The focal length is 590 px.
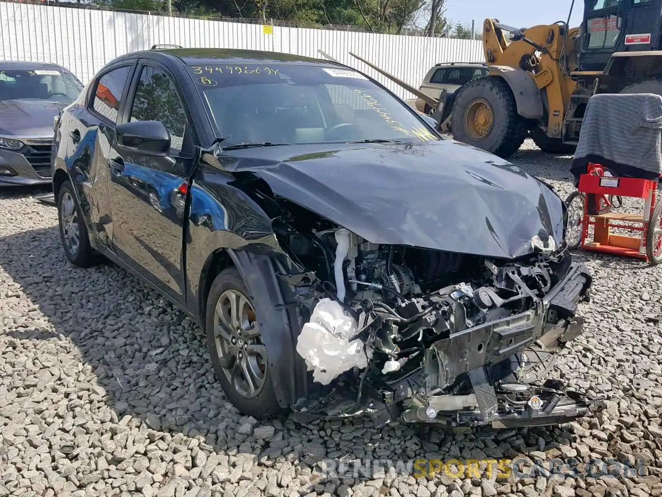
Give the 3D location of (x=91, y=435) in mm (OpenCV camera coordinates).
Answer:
(-1230, 961, 3016)

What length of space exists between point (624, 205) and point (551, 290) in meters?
6.16

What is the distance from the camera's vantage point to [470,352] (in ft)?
8.49

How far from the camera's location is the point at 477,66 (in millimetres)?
15406

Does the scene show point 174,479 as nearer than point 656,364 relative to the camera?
Yes

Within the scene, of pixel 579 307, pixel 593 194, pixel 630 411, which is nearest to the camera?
pixel 630 411

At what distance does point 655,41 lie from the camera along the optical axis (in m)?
9.47

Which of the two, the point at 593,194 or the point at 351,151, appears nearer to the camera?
the point at 351,151

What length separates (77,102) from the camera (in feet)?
17.8

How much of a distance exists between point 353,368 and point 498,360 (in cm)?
68

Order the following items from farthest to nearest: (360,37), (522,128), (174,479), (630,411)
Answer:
(360,37) > (522,128) > (630,411) > (174,479)

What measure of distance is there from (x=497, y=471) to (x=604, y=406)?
640mm

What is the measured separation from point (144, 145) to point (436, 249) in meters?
1.86

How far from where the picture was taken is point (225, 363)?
3.24 meters

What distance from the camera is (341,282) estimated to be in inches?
109

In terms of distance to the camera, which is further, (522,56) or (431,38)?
(431,38)

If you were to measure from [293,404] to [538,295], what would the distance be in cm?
134

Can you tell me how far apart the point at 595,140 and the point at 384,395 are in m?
4.79

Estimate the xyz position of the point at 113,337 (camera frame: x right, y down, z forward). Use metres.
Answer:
(-1.53, 0.63, 4.12)

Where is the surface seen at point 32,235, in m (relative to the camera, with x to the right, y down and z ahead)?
(-3.38, -0.14, 6.66)

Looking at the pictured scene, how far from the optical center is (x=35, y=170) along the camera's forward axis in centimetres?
830

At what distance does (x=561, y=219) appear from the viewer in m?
3.44

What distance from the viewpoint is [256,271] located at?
2.87 metres
